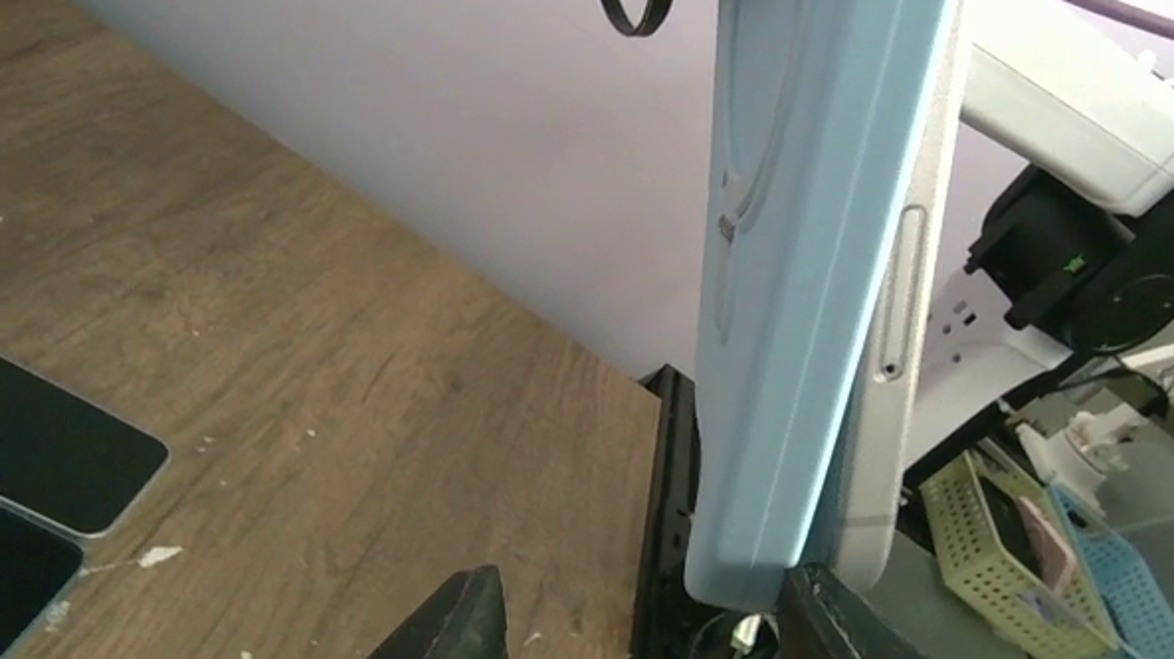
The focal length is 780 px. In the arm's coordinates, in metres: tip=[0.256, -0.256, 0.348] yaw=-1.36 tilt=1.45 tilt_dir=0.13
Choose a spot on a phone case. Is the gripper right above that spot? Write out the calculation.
Phone case: pixel (814, 185)
Spot straight below the gripper: below the picture
Error right in the picture ≈ -0.013 m
Error up in the picture ≈ 0.014 m
Picture right, in the arm's axes = (cos(yaw), sin(yaw)) = (cos(-1.36), sin(-1.36)) = (0.209, -0.978)
Picture up, in the arm's axes = (-sin(yaw), cos(yaw)) = (0.978, 0.209)
Move = error right · picture right + error up · picture up = -0.013 · (0.209, -0.978) + 0.014 · (0.978, 0.209) = (0.011, 0.016) m
Target = tip + move = (0.256, -0.256) + (0.011, 0.016) = (0.267, -0.240) m
Length of the move = √(0.011² + 0.016²) = 0.019 m
Lined up (within 0.02 m)? 0.019 < 0.02, so yes
